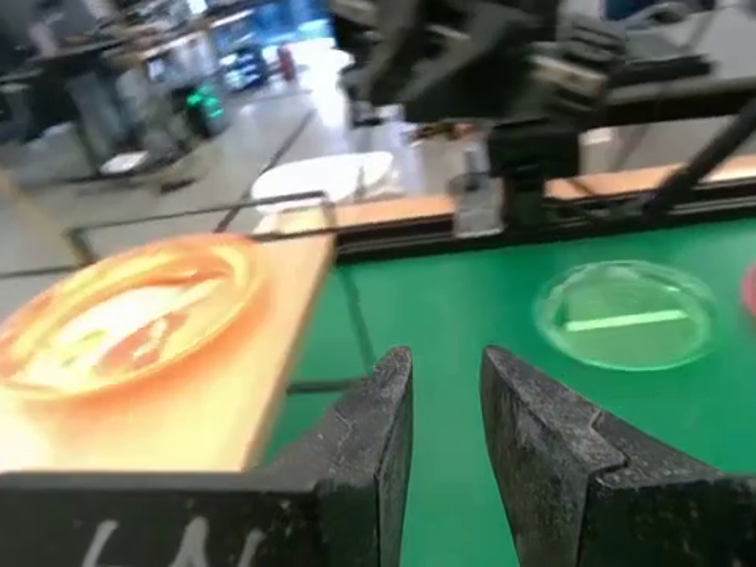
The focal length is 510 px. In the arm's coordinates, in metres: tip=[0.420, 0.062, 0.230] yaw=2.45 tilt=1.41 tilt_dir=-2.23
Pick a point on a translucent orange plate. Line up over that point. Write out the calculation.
Translucent orange plate: pixel (144, 306)
Where the gripper would land: below the image
Gap right in the image ≈ -0.179 m
Gap up in the image ≈ 0.174 m
Image right, in the arm's axes = (cos(yaw), sin(yaw)) = (cos(2.45), sin(2.45)) = (-0.770, 0.638)
Image up, in the arm's axes = (-sin(yaw), cos(yaw)) = (-0.638, -0.770)
Move = gap right · image right + gap up · image up = -0.179 · (-0.770, 0.638) + 0.174 · (-0.638, -0.770) = (0.027, -0.248) m
Target = tip + move = (0.420, 0.062) + (0.027, -0.248) = (0.447, -0.186) m
Length of the move = √(0.027² + (-0.248)²) = 0.249 m
Lined up before moving (within 0.02 m)? 0.249 ≥ 0.02, so no
